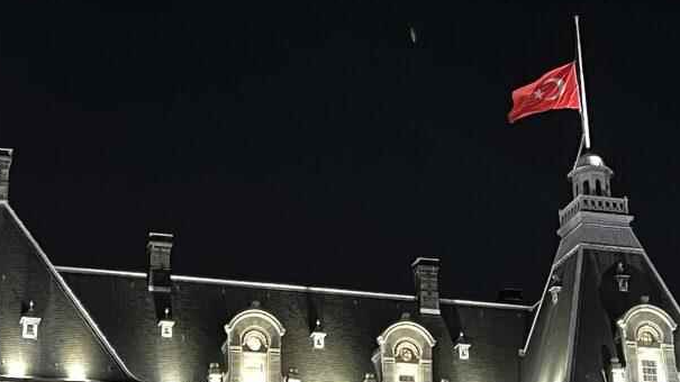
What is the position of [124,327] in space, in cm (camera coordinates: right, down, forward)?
(-1035, 655, 7641)

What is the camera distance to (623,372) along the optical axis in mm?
76432

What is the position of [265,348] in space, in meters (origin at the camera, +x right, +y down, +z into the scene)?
(-3.53, 7.51, 75.77)

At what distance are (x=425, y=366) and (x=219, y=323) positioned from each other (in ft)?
34.0

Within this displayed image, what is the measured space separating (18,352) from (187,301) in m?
10.8

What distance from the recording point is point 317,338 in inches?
3113

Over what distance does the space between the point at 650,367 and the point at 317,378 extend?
16220 millimetres

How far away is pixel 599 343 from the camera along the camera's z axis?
255ft

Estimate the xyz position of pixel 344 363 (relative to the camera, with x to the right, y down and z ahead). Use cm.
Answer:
(22, 855, 7896)

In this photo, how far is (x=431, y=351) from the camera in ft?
260

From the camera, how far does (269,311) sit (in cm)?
7933

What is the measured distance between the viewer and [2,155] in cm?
7640

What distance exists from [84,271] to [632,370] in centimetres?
2713

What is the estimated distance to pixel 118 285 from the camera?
78404 millimetres

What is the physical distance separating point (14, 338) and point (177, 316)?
955 cm

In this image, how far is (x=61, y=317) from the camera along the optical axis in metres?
73.5

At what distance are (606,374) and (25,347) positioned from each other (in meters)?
27.4

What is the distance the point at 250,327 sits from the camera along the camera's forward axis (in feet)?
248
